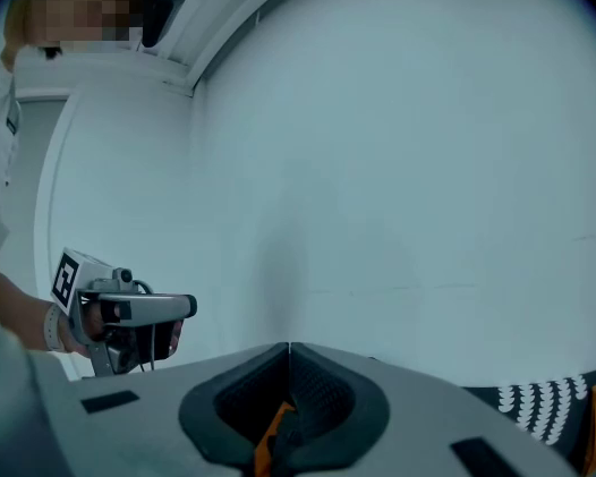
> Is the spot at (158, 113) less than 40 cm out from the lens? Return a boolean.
false
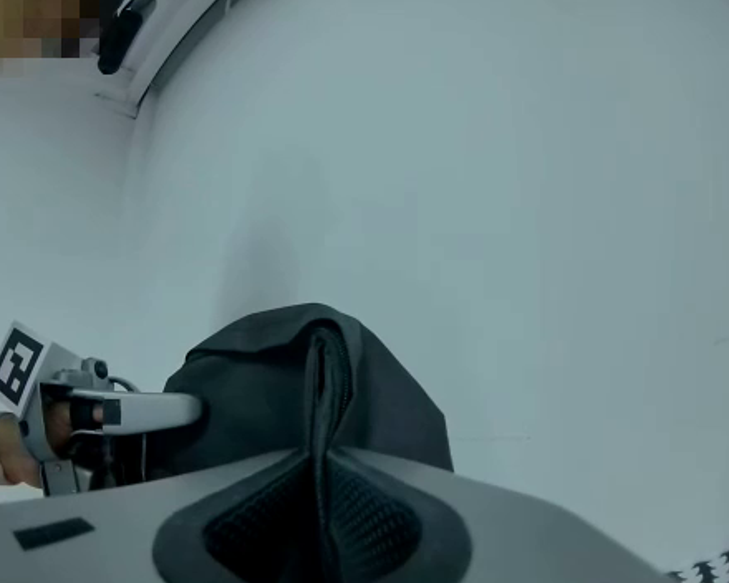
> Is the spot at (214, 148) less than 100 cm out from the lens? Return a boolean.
true
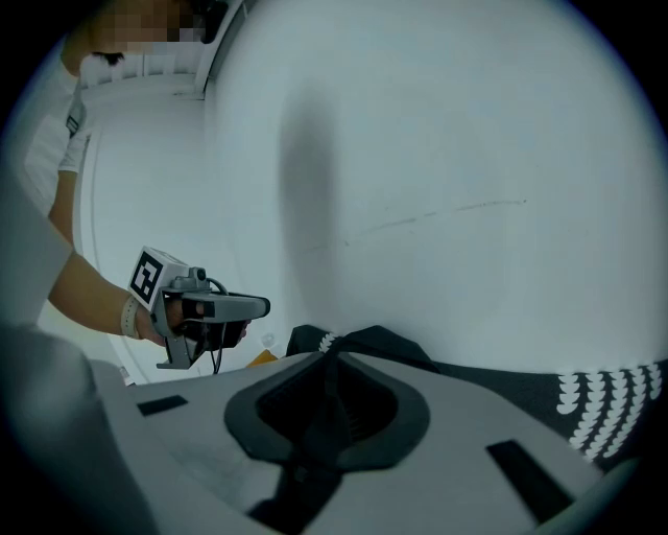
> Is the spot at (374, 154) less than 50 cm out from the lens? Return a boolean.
true
